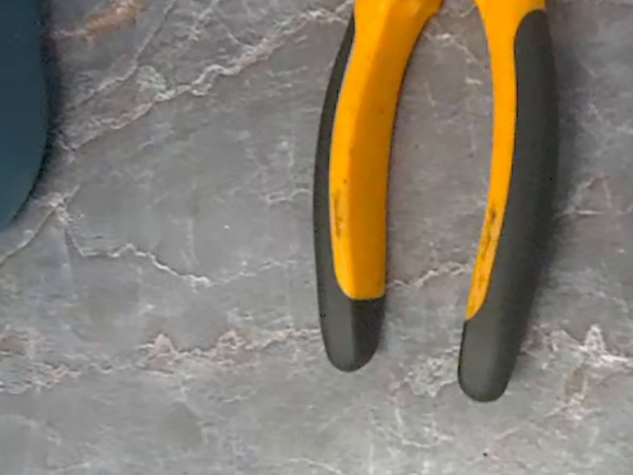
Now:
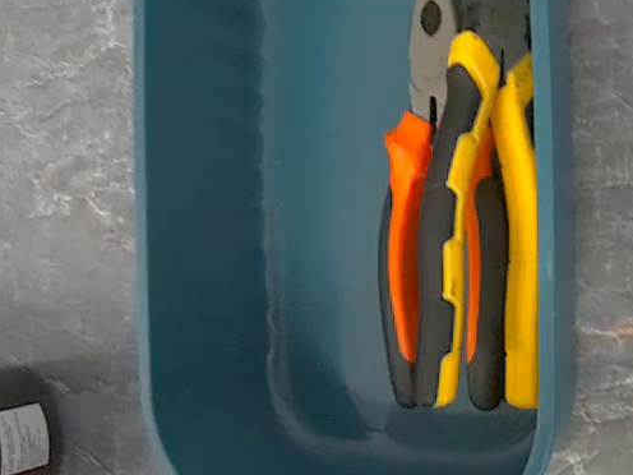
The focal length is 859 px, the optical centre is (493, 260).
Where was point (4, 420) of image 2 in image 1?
out of view
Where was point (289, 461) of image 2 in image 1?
out of view
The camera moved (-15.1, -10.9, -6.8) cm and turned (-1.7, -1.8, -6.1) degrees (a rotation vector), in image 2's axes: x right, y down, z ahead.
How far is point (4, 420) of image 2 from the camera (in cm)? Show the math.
In image 1: out of view, so can't triangulate
Estimated depth ≈ 40.0 cm
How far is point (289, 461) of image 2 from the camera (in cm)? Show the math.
In image 1: out of view, so can't triangulate
Estimated depth ≈ 35.4 cm
